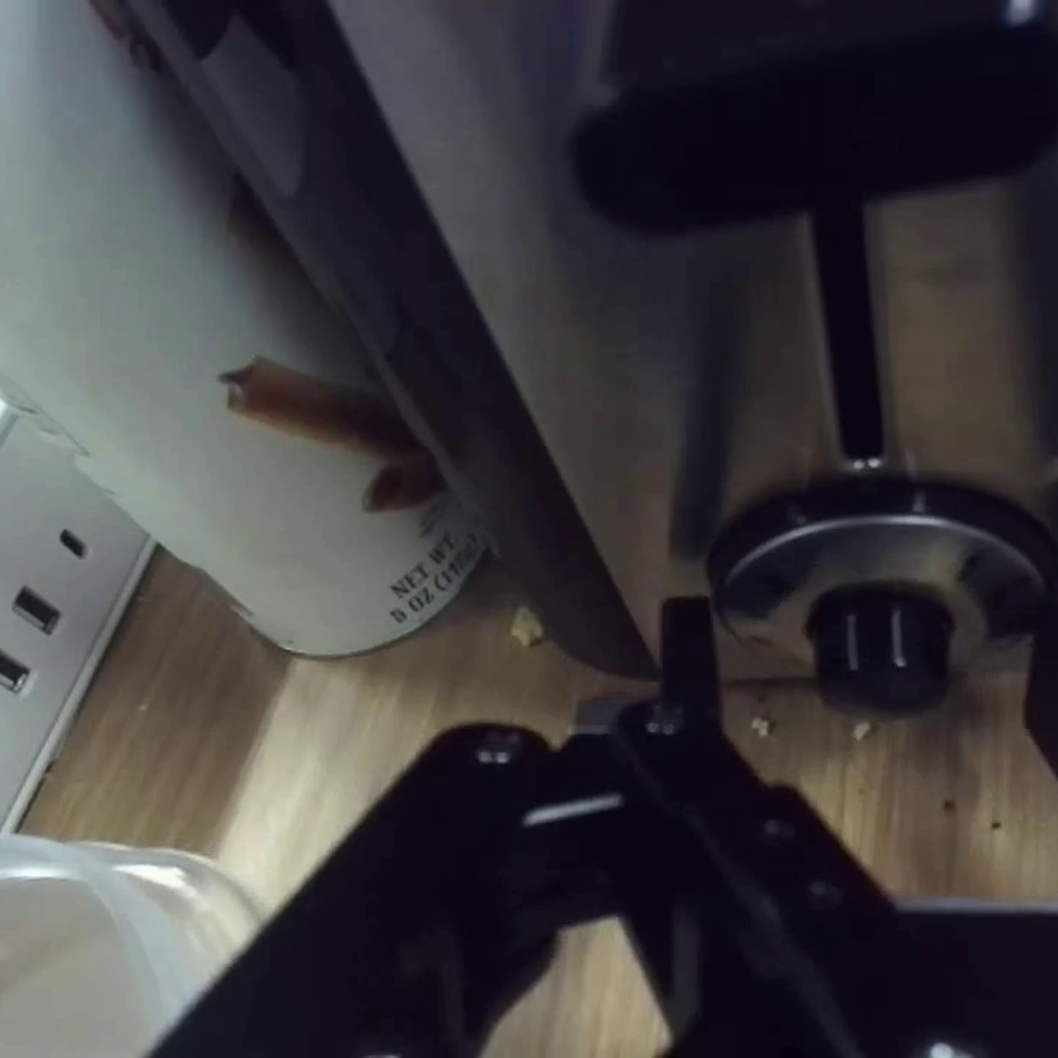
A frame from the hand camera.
Work out how far the round black knob seen at (879, 629) is from the camera's viewpoint.

About 6.0 inches

Would you mind estimating how wide the round black knob seen at (879, 629) is?

About 0.7 inches

